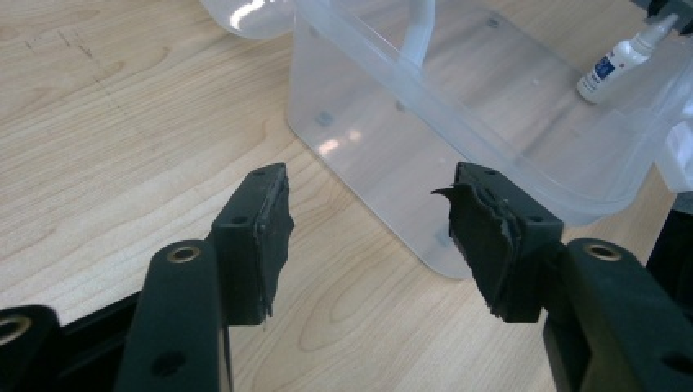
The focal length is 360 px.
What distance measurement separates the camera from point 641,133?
0.591ft

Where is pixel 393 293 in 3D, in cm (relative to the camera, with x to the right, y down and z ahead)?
(2.8, 5.7, 20.5)

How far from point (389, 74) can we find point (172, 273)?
12.0 centimetres

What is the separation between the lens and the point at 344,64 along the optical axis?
0.18 meters

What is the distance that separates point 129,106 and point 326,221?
0.486ft

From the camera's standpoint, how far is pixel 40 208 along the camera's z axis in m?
0.18

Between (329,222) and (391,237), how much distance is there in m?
0.04

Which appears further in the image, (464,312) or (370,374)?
(464,312)

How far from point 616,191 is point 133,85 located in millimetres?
283

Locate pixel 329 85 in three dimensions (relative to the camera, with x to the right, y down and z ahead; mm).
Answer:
(-8, -60, 193)

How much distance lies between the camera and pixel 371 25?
33.2cm

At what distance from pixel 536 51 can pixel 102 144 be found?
40.8 centimetres

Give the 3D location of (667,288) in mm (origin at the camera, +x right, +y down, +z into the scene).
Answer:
(257, 74, 280)

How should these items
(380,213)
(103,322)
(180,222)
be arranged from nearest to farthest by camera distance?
(103,322) < (180,222) < (380,213)

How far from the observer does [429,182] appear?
0.579 ft

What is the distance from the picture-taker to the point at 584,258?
68 mm

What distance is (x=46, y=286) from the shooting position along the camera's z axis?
16.8 cm

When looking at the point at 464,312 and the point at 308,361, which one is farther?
the point at 464,312

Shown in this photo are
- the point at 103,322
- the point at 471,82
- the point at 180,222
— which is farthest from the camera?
the point at 471,82

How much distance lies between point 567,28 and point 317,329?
45.5 cm

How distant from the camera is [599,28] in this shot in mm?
439

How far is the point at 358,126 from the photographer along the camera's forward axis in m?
0.19

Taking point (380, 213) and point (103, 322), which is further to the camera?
point (380, 213)
